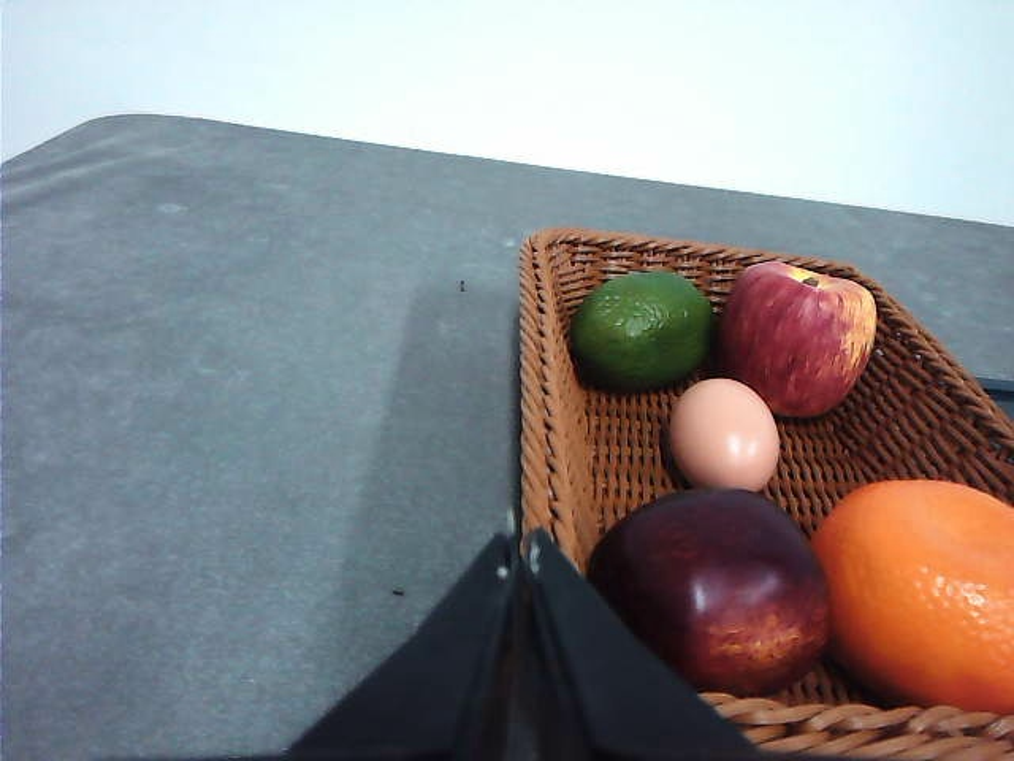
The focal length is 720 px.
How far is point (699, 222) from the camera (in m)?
0.643
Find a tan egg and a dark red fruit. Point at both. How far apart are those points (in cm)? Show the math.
Tan egg: at (724, 433), depth ≈ 28.8 cm
Dark red fruit: at (713, 588), depth ≈ 19.2 cm
Offset across the image ≈ 4.5 cm
Depth offset = 28.8 − 19.2 = 9.6 cm
Distance = √(offset across the image² + depth offset²) = √(4.5² + 9.6²) = 10.6 cm
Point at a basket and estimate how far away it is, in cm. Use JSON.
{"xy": [558, 460], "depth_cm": 22.8}
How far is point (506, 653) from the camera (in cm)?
10.1
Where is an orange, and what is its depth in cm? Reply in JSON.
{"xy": [922, 592], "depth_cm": 20.2}
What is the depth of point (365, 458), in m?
0.316
